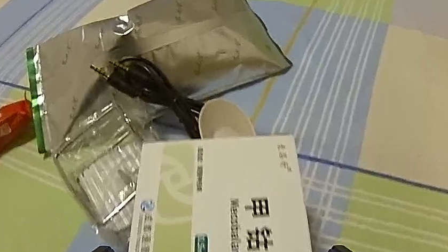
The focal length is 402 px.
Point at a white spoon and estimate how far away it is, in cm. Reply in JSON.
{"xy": [223, 117], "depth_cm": 25.4}
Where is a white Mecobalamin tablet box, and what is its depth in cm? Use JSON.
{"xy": [223, 240], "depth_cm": 13.1}
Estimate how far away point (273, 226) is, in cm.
13.3
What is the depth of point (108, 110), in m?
0.265
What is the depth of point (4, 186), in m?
0.257
